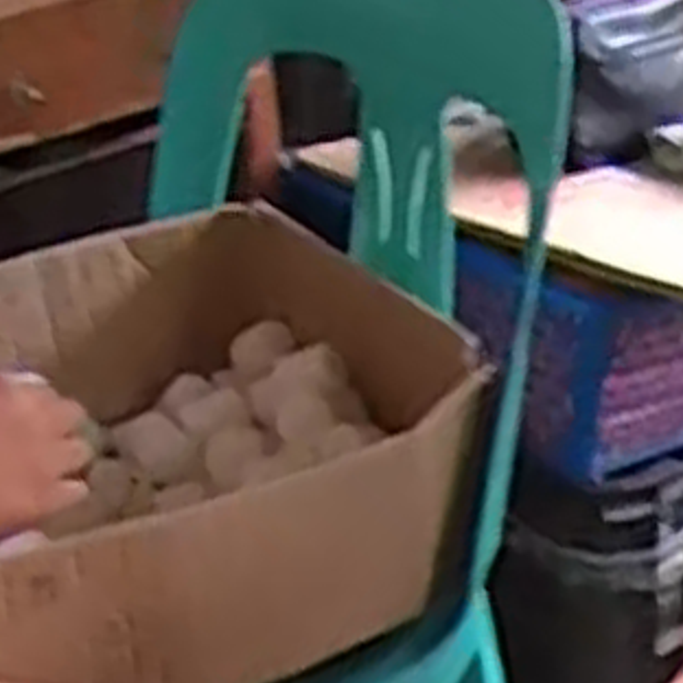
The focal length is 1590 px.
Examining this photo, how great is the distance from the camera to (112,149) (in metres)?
1.30

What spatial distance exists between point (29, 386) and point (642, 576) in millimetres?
657

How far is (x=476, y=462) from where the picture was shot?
96.5 centimetres

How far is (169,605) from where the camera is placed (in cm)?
86.2

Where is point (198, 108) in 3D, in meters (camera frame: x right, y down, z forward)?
(-0.104, -0.168, 1.137)

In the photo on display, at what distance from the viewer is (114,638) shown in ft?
2.79

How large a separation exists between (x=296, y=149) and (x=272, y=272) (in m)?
0.24

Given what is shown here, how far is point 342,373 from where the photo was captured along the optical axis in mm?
1152

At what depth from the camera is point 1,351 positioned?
1.13m

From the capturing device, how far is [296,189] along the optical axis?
1467mm

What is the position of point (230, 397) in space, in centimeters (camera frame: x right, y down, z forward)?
(-8.1, 4.0, 117.3)

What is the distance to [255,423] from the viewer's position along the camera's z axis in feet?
3.81

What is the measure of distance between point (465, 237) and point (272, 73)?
1.129ft

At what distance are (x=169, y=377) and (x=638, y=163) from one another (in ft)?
1.53

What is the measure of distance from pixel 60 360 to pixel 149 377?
0.08 metres

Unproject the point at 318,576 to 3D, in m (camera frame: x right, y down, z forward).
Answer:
(-0.013, 0.134, 0.927)

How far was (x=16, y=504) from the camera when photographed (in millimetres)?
892
